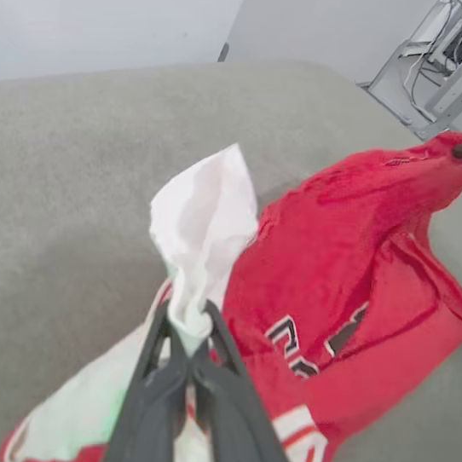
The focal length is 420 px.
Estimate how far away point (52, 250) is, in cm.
26.7
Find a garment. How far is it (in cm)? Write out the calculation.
Location: (349, 312)
Endpoints: (272, 204), (439, 363)
Span in pixels = sqrt((439 - 272)^2 + (363 - 204)^2) = 231 px
True span ≈ 18.9 cm
Distance = focal length * true span / span in pixels = 420 * 18.9 / 231 = 34.4 cm
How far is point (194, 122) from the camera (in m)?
0.400
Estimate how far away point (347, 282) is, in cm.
34.3
